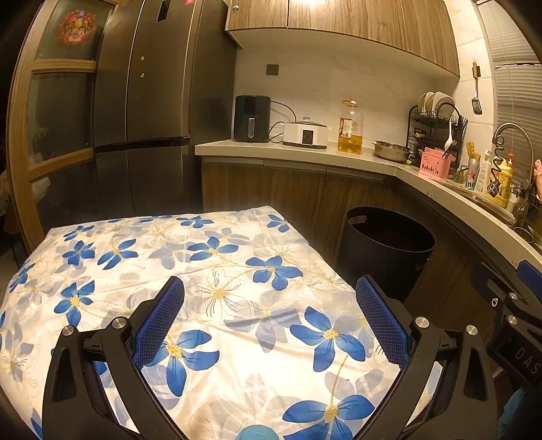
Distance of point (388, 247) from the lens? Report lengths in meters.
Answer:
0.324
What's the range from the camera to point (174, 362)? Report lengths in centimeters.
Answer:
18.6
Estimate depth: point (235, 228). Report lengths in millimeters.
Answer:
529
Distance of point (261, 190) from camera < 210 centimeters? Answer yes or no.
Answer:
yes
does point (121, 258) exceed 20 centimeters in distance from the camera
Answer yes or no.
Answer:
yes
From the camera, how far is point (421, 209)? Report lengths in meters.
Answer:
0.637
